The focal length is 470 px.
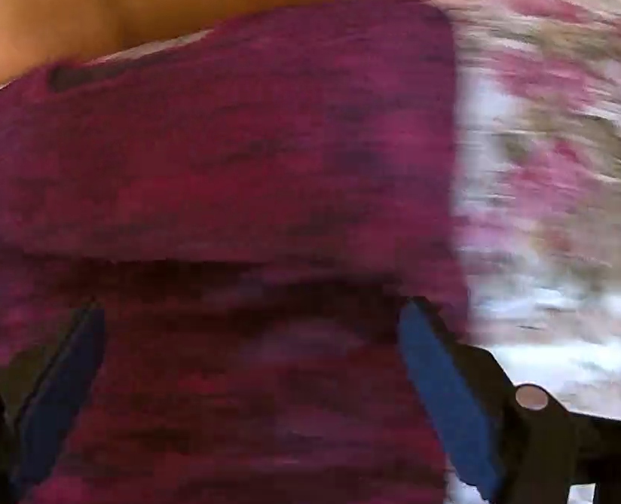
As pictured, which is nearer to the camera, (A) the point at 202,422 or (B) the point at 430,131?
(A) the point at 202,422

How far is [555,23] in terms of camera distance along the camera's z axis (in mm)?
278

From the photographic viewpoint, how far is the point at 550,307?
196 millimetres

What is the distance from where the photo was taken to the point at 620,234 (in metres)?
0.204

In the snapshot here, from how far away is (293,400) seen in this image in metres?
0.173

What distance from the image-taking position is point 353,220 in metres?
0.206

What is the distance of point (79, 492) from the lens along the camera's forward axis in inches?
6.21

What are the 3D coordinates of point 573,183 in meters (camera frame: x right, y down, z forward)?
(0.146, -0.032, 0.222)

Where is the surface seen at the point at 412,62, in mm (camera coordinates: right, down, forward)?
(57, -99, 228)

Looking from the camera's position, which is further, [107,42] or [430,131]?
[107,42]

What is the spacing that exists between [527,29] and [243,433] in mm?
309

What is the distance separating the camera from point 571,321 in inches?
7.52

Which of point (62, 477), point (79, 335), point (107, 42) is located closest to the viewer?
point (79, 335)

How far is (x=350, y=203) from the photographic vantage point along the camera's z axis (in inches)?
8.26

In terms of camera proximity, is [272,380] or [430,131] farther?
[430,131]

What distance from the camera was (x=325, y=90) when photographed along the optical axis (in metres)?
0.230

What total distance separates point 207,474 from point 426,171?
0.538ft

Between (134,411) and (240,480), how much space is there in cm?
5.5

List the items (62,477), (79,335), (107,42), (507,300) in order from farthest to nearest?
(107,42)
(507,300)
(62,477)
(79,335)

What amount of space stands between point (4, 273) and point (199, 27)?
28.8 centimetres

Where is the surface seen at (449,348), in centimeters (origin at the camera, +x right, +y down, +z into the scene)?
(3.0, 2.1, 9.5)

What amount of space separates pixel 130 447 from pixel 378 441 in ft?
0.322

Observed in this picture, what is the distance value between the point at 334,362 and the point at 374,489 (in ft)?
0.174
